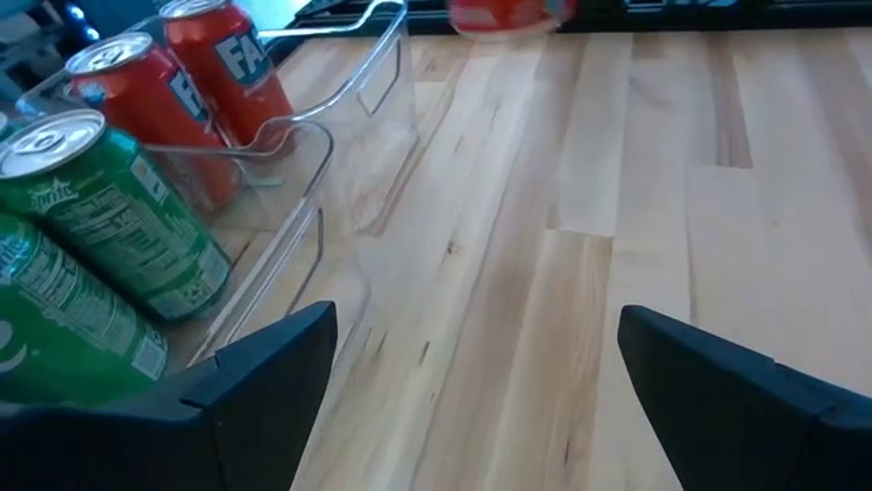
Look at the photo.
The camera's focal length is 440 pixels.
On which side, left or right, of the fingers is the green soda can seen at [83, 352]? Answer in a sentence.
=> To grasp the green soda can seen at [83, 352], the jaws have to slide left.
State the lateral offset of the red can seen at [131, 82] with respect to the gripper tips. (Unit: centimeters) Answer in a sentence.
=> Measured sideways from the fingers, the position of the red can seen at [131, 82] is 20.6 centimeters to the left.
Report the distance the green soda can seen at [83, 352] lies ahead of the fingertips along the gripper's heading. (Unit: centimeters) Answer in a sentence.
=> The gripper's remaining advance to be level with the green soda can seen at [83, 352] is 8.1 centimeters.
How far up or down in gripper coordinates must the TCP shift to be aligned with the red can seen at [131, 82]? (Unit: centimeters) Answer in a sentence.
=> In the tool frame, the vertical correction needed to align with the red can seen at [131, 82] is 6.0 centimeters up.
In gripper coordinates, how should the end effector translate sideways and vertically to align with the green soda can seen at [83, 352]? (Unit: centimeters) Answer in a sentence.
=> To line the gripper up with the green soda can seen at [83, 352] in its own frame, it should move 18.0 centimeters to the left and 6.1 centimeters down.
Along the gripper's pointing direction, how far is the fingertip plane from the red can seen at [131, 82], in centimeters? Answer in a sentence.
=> For the fingertips to be even with the red can seen at [131, 82], the arm must advance 19.8 centimeters.
